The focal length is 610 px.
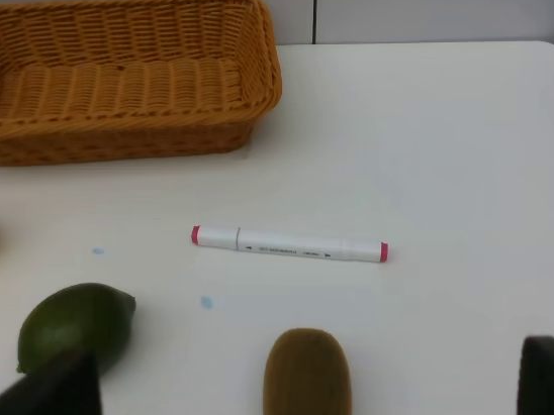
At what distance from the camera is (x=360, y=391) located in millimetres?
399

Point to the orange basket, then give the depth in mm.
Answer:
[117, 78], 627 mm

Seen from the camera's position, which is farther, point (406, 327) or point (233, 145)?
point (233, 145)

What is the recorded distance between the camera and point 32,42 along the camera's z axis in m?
0.624

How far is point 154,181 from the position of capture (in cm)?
53.0

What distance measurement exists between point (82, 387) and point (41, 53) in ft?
1.910

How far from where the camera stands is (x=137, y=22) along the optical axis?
619 mm

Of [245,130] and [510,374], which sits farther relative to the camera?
[245,130]

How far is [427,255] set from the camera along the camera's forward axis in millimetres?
476

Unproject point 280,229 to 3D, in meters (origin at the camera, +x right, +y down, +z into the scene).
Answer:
(0.003, 0.018, 0.494)

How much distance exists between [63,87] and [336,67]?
278mm

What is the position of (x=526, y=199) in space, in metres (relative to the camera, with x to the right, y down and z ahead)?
(0.212, -0.007, 0.519)

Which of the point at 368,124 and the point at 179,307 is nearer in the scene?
the point at 179,307

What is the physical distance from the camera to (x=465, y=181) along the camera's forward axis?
534mm

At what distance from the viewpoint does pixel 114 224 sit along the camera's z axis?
49.7 centimetres

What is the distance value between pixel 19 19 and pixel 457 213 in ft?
1.488

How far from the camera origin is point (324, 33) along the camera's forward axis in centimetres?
67.3

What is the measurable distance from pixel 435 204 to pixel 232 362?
0.727 ft

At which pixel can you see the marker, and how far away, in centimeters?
(287, 244), 47.6 centimeters

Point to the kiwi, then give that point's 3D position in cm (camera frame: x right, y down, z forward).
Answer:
(307, 389), at (1.8, 10.6, 35.5)
